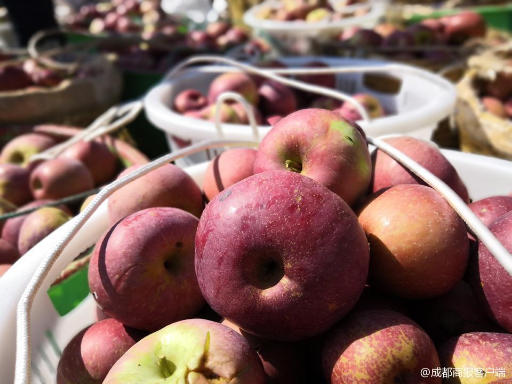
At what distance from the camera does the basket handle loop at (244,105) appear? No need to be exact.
Approx. 67 centimetres.
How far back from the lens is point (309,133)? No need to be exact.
Approx. 54 centimetres.
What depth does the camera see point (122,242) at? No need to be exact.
Approx. 51 centimetres.
